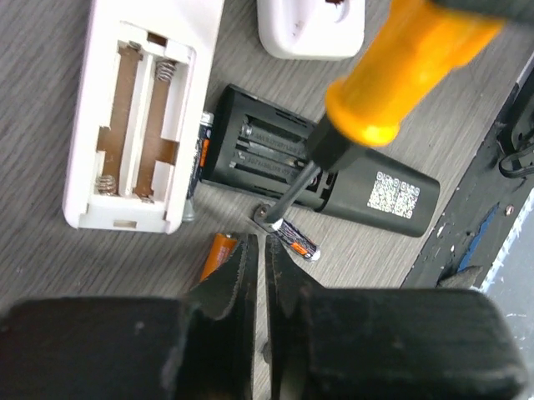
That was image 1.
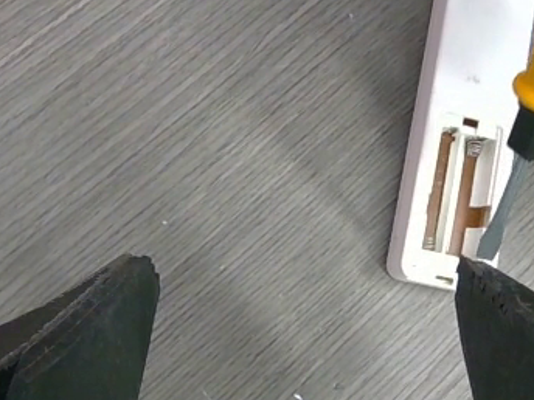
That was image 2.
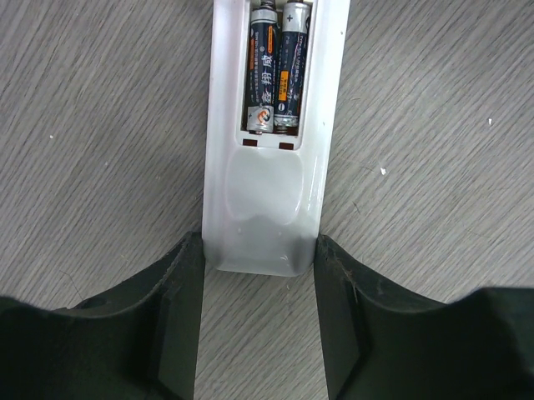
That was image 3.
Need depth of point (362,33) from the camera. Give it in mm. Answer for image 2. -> Roughly 235 millimetres
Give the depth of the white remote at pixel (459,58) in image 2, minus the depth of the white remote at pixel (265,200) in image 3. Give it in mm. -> 87 millimetres
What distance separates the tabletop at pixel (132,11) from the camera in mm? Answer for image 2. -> Roughly 227 millimetres
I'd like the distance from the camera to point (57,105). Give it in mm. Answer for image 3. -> Roughly 138 millimetres
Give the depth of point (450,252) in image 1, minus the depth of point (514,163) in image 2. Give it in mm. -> 41 millimetres
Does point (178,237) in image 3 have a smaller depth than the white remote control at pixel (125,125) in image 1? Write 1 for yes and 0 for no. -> 0
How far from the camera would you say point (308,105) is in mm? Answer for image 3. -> Roughly 121 millimetres
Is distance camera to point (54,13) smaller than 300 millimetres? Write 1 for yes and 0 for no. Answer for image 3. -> 1
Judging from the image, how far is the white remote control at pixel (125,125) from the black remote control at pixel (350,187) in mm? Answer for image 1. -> Roughly 106 millimetres
